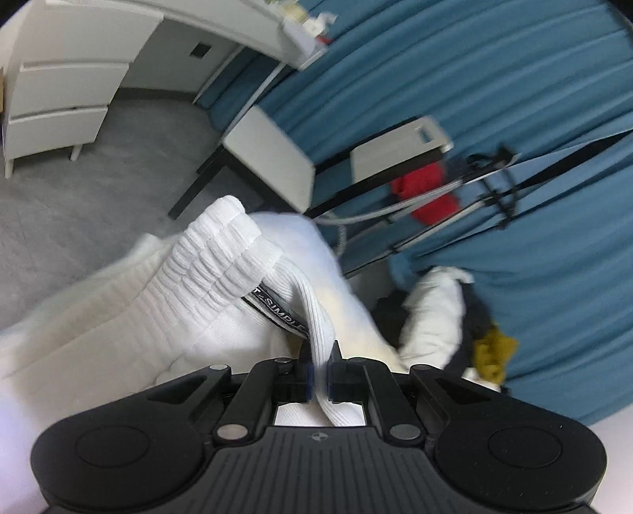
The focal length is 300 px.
| depth of pixel (x=335, y=184) (millimeters) | 1408 |
| farther from lens, pixel (x=239, y=173) or pixel (x=404, y=214) | pixel (x=404, y=214) |
| pixel (x=436, y=133) or pixel (x=169, y=222) nearer camera | pixel (x=436, y=133) |
| viewer distance to pixel (x=494, y=239) (millimeters) | 1259 |
| distance from camera to pixel (x=141, y=53) (millimeters) | 912 |
